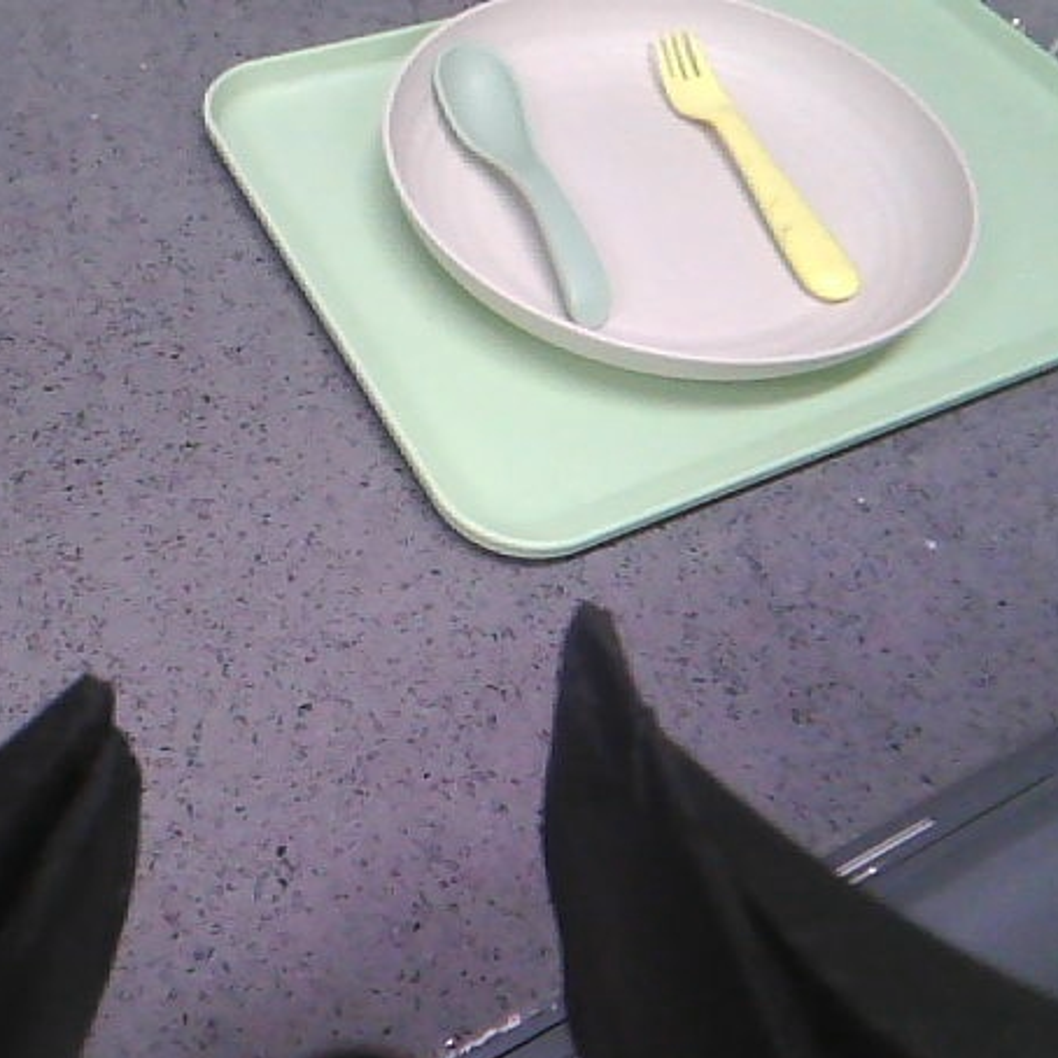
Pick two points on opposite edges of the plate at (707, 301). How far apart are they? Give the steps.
Real size ≈ 21.9 cm
Opposite edges: (397, 189), (975, 189)
Apparent size = 975 − 397 = 578 px
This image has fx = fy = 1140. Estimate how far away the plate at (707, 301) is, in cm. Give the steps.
Distance from the camera = focal length × real size / apparent size = 1140 × 21.9 / 578 = 43.2 cm
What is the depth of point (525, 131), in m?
0.463
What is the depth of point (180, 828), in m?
0.301
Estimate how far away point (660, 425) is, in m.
0.392
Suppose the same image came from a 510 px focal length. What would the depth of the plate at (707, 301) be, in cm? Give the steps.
Distance from the camera = focal length × real size / apparent size = 510 × 21.9 / 578 = 19.3 cm
